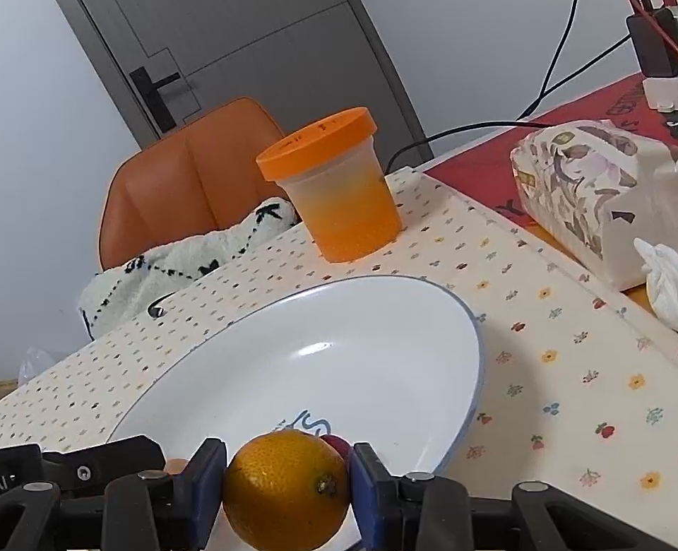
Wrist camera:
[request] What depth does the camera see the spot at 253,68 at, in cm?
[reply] Its depth is about 164.7 cm.
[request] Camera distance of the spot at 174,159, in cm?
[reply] 101.1 cm from the camera.
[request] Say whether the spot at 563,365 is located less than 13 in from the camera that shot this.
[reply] Yep.
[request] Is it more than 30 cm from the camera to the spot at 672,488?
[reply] Nope.
